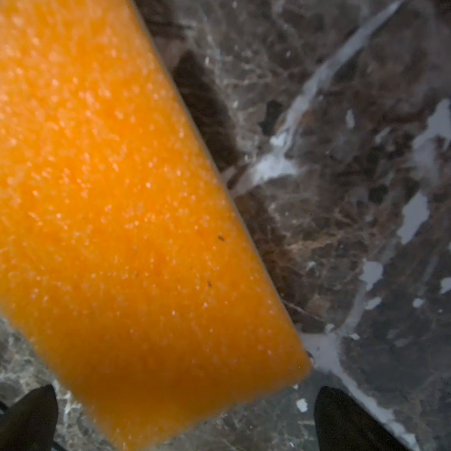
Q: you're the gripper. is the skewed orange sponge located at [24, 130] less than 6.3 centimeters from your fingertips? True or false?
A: False.
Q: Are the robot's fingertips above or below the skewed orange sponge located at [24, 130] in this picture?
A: Below.
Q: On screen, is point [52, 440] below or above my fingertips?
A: Below.
